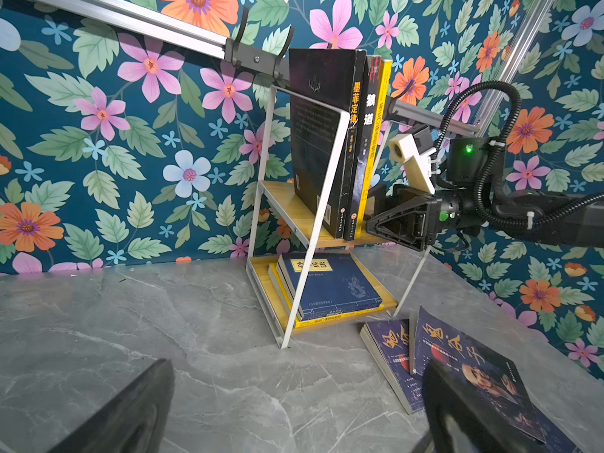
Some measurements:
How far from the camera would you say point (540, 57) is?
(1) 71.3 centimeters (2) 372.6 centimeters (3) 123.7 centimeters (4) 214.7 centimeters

(1)

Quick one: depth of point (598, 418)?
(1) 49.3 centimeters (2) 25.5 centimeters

(1)

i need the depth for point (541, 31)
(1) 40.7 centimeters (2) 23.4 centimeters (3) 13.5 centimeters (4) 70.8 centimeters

(4)

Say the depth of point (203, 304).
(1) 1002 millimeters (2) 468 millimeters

(2)

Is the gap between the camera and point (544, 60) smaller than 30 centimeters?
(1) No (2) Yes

(1)

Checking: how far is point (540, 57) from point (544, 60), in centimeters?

1.7 centimeters.

